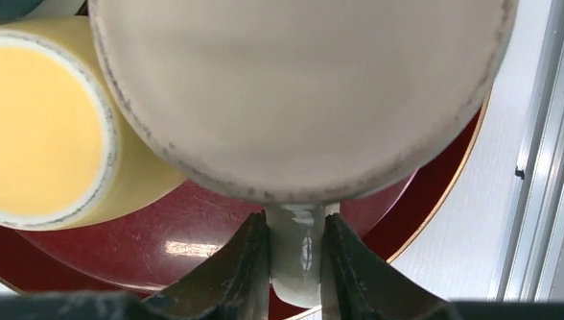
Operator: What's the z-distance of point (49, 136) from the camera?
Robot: 120 millimetres
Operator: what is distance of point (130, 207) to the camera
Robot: 148 millimetres
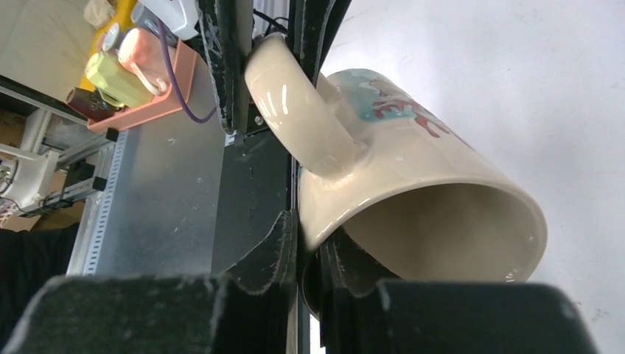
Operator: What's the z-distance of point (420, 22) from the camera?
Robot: 390 millimetres
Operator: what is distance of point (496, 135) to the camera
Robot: 301 millimetres
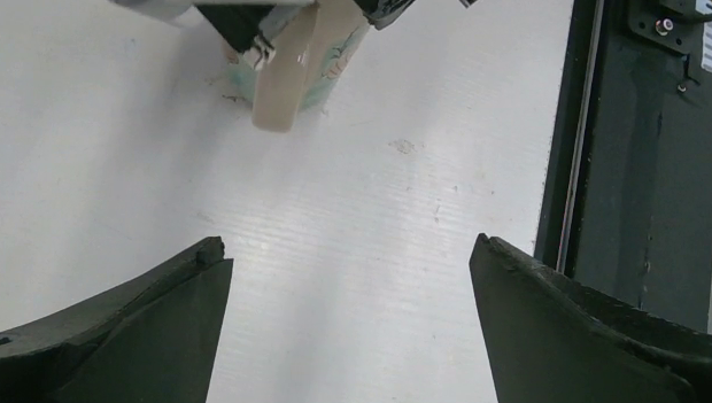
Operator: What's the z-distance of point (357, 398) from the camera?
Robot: 313 millimetres
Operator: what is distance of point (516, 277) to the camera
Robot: 112 millimetres
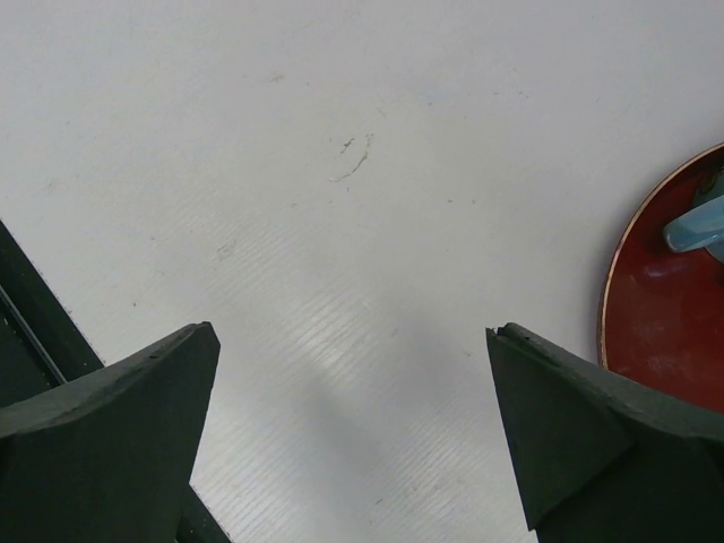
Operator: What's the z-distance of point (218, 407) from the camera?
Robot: 325 millimetres
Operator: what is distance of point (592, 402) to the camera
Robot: 86 millimetres
